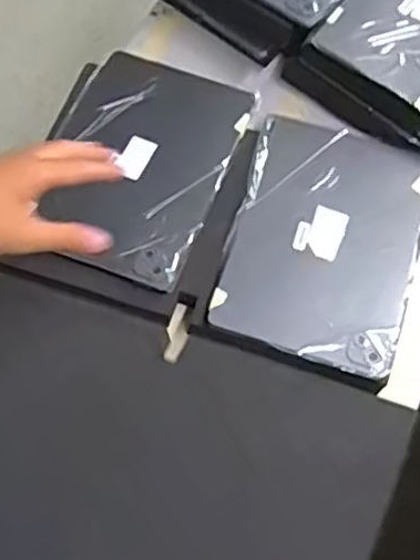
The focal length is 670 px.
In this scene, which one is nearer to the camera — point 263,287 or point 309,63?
point 263,287

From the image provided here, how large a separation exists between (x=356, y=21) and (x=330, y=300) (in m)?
0.298

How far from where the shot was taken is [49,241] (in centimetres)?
48.6

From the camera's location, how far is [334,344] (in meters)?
0.601

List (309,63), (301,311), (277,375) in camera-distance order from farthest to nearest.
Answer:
(309,63), (301,311), (277,375)

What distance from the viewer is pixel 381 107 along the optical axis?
2.361 feet

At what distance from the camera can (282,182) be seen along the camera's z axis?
2.223 feet

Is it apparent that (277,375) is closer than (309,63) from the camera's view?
Yes

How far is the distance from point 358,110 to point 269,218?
16.6 centimetres

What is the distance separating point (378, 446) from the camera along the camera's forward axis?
460mm

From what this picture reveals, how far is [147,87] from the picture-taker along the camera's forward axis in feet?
2.373

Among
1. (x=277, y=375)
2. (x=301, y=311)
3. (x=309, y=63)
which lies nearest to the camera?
(x=277, y=375)

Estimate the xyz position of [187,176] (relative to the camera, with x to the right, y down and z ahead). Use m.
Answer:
(-0.023, -0.099, 0.674)

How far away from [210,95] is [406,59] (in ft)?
0.650

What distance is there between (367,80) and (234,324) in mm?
295

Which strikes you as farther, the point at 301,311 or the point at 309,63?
the point at 309,63

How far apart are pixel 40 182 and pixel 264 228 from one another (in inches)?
9.52

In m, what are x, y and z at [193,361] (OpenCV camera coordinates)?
(-0.014, 0.065, 0.519)

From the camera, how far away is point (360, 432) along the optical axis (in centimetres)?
46.6

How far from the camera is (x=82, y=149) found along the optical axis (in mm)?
531

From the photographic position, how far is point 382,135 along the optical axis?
2.384 ft

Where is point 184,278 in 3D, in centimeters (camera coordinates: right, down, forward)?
(-2.5, 0.1, 62.2)

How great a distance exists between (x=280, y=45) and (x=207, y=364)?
0.393 metres
